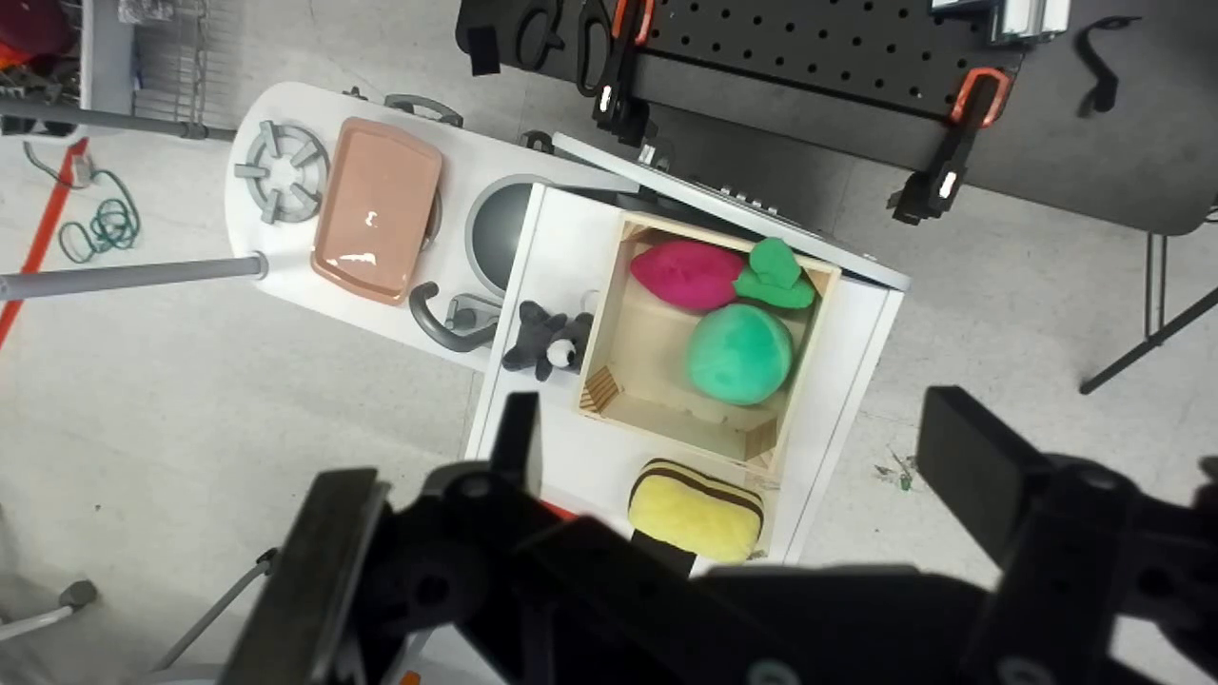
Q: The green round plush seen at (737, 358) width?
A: ~2.5 inches
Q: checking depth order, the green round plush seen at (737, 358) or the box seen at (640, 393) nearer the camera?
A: the green round plush
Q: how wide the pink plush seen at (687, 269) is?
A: ~1.6 inches
